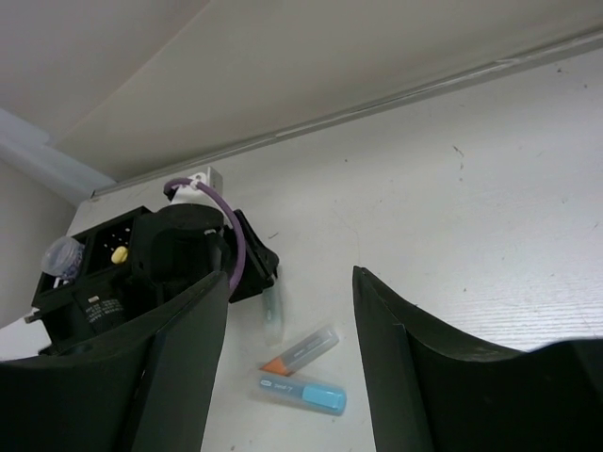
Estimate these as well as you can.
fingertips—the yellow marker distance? 40.6 cm.
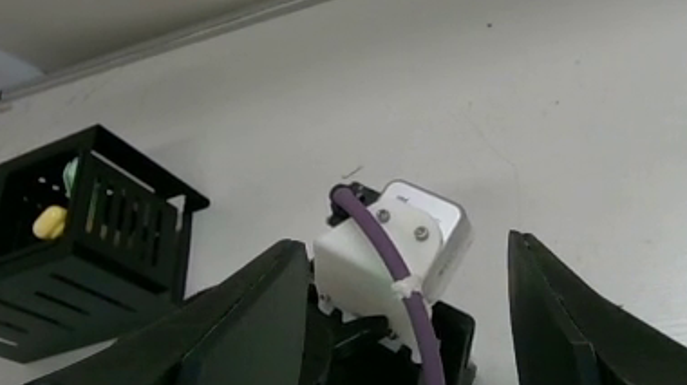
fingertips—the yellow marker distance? 40.8 cm.
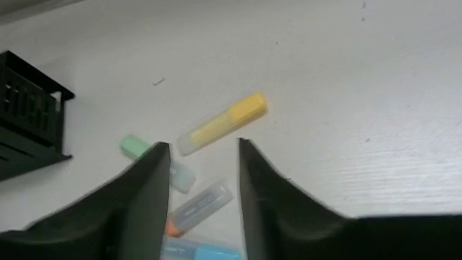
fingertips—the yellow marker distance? 30.4 cm.
